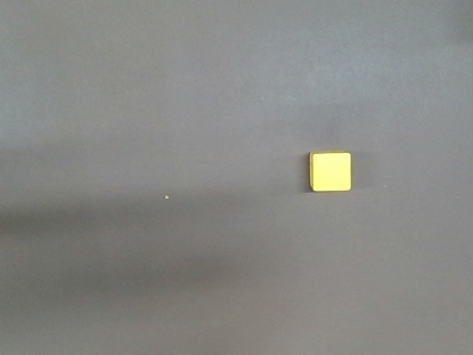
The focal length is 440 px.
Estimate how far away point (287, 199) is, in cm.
63.2
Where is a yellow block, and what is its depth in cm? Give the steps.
Location: (331, 171)
Edge pixels: (309, 171), (351, 171)
Span in pixels = 351 - 309 = 42 px
Real span ~ 5.5 cm
Distance = focal length * real span / span in pixels = 440 * 5.5 / 42 = 57.6 cm
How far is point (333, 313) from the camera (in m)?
0.67
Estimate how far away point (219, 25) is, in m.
0.58
